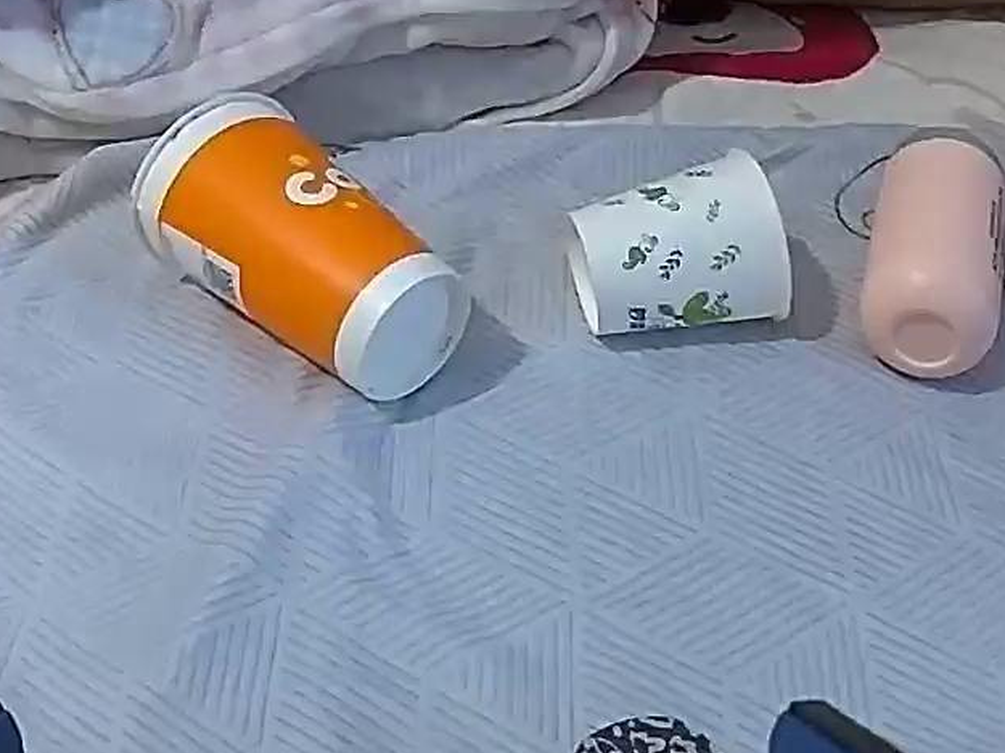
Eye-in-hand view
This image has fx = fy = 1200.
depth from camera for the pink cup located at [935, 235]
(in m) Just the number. 0.448
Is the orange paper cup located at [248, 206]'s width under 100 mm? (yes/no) Yes.
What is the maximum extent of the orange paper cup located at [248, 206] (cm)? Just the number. 15.3
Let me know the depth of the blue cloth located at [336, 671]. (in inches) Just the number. 15.7
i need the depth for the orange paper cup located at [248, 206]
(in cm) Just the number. 47.2
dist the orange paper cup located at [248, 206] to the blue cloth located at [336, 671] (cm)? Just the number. 18.9
